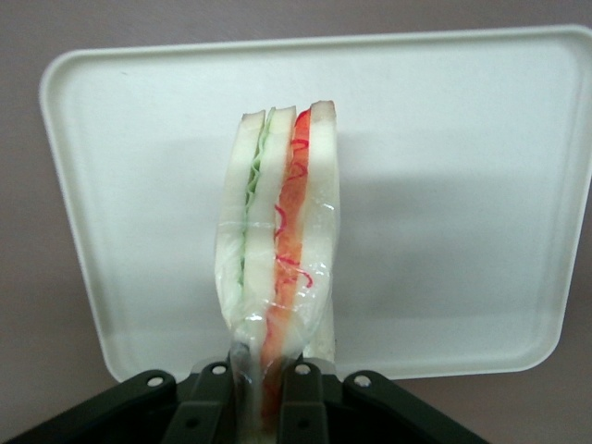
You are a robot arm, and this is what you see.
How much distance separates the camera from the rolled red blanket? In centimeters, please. I can't see the rolled red blanket here.
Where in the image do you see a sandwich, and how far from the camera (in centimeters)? (277, 250), 13.6 cm
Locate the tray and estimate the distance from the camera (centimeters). (445, 186), 26.6 cm
